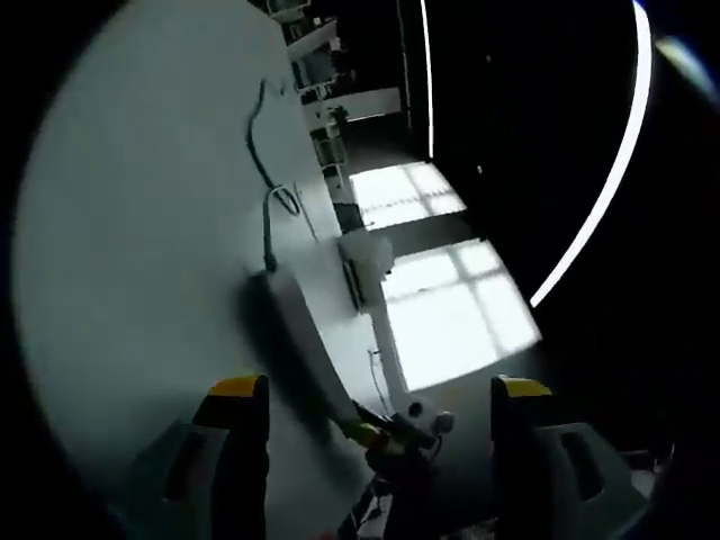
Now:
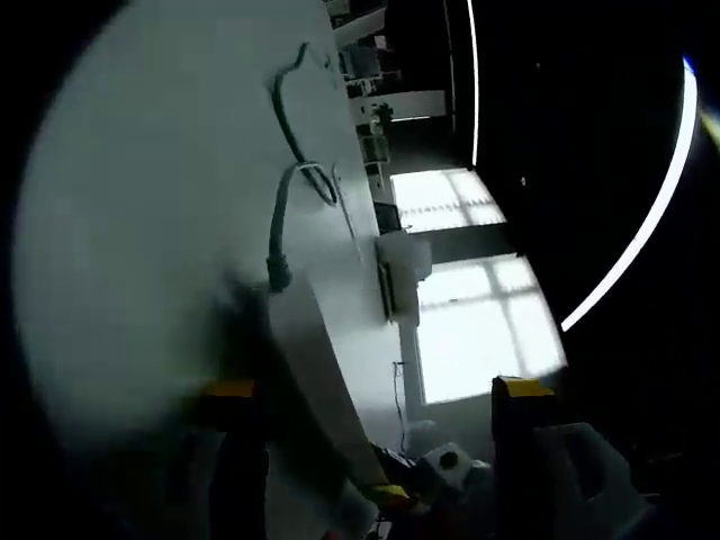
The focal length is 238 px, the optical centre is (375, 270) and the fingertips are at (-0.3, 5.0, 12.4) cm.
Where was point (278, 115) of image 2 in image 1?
[252, 155]
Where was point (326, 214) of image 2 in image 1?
[292, 223]
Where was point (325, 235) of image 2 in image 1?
[292, 241]
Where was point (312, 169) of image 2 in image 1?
[280, 190]
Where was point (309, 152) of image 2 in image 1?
[276, 176]
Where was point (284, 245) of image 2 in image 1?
[272, 245]
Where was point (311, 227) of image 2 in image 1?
[281, 236]
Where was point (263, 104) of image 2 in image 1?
[242, 149]
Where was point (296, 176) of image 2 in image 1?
[270, 199]
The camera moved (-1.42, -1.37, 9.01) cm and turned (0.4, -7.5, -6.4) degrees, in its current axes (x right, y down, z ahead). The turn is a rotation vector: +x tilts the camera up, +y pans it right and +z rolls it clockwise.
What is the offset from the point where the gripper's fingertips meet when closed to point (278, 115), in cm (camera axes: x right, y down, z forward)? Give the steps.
In image 1: (252, 155)
Lens distortion: too large to triangulate
Depth ≈ 17.3 cm
Right of the camera ≈ -9.1 cm
Down from the camera ≈ -14.5 cm
From the fingertips = (right, down, depth) − fingertips = (-9.1, -14.5, 17.3) − (-0.3, 5.0, 12.4) = (-8.8, -19.5, 4.9) cm
If I closed now, would that point be between the fingertips? no
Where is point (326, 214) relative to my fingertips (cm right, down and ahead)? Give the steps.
In image 1: (292, 223)
Lens distortion: small
Without the rotation = (292, 223) rotated by (-0.4, 7.5, 6.4) degrees = (331, 219)
Parallax in x = 331 − 326 = 5 px, too small to triangulate
Depth ≈ 31.6 cm
Right of the camera ≈ -6.7 cm
Down from the camera ≈ -7.7 cm
From the fingertips = (right, down, depth) − fingertips = (-6.7, -7.7, 31.6) − (-0.3, 5.0, 12.4) = (-6.4, -12.7, 19.2) cm
If I closed now, would that point be between the fingertips? no
